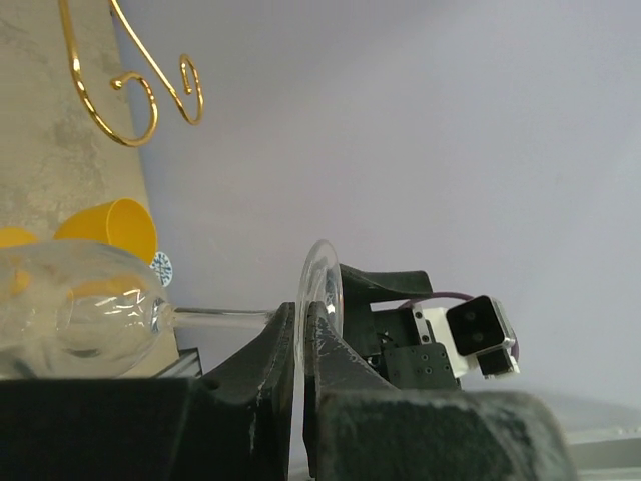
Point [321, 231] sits 74.7 cm from the camera.
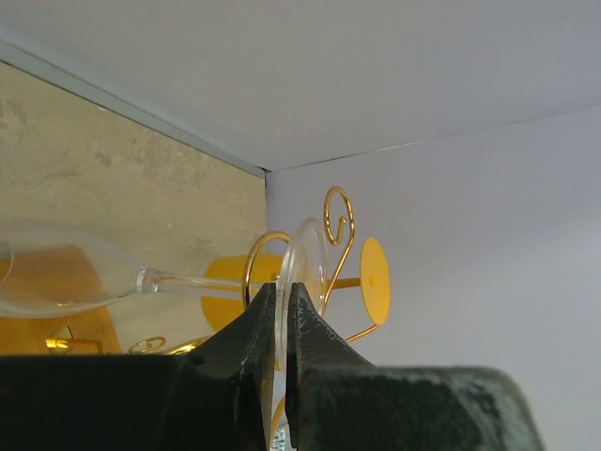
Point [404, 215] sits 75.0 cm from the camera.
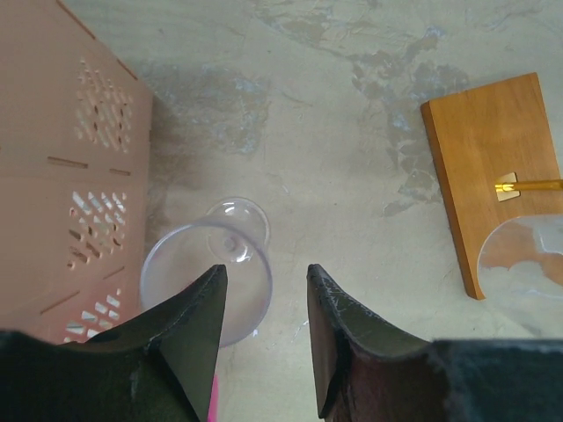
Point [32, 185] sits 16.1 cm from the camera.
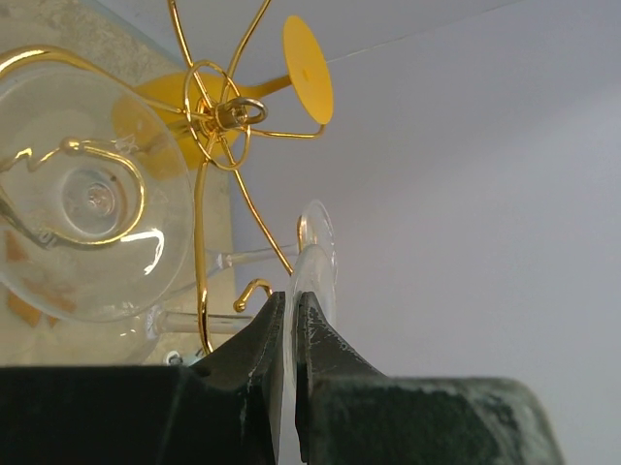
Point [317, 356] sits 8.3 cm from the camera.
